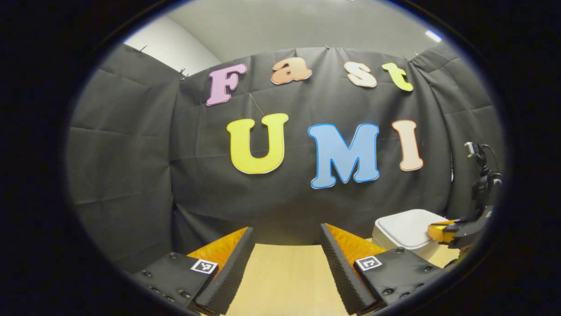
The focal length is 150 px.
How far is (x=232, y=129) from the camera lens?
2.115 feet

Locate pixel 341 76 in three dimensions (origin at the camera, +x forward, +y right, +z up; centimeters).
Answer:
(54.7, 27.9, 43.1)

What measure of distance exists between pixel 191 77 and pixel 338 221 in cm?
130.9

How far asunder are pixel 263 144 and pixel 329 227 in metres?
0.524

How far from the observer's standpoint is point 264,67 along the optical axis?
62.4 cm

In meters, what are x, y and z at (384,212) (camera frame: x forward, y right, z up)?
(0.465, 0.434, -0.259)

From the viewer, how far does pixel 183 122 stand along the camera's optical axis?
2.436 ft

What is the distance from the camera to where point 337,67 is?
547 millimetres

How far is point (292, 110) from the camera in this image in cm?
58.7

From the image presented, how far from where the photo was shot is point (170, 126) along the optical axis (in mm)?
742

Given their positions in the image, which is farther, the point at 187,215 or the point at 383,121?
the point at 187,215

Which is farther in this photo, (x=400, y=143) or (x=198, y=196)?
(x=198, y=196)

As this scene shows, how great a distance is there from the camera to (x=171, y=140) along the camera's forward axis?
75.9 centimetres

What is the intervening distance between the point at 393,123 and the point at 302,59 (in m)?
0.545

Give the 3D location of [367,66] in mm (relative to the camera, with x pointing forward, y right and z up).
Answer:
(507, 432, 525)

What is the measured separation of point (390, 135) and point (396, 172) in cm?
17.0

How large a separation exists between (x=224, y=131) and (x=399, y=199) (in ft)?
2.816

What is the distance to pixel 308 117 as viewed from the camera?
1.888 ft

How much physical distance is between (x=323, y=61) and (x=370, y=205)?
78.5cm

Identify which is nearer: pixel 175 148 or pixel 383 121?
pixel 383 121

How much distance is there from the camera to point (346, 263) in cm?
5.9
